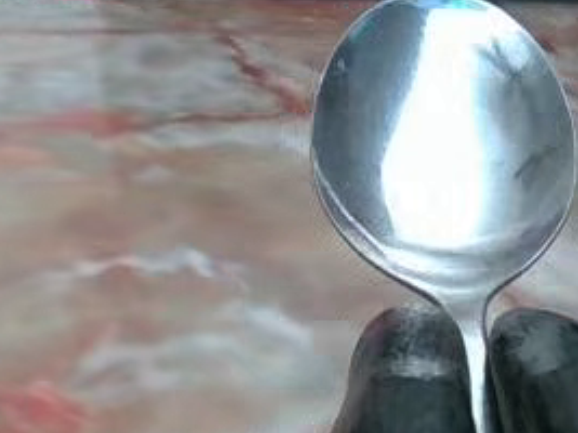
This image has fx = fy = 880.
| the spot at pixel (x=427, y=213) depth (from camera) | 12.4 centimeters. |
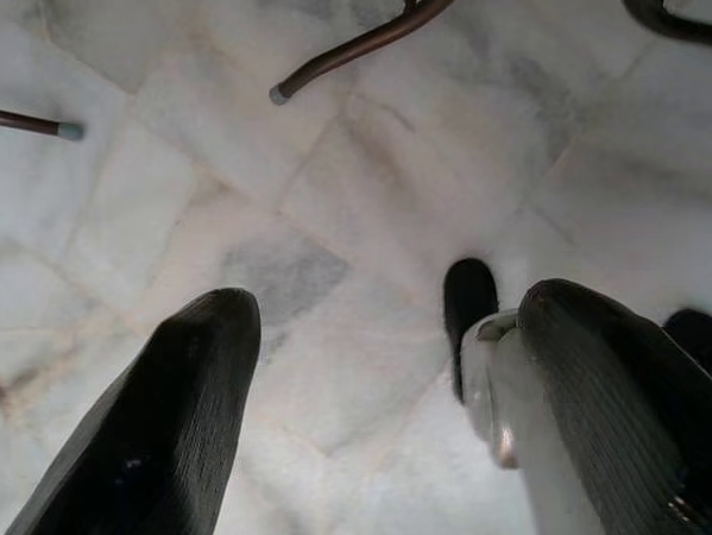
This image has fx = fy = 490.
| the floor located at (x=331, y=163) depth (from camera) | 67.2 centimeters. |
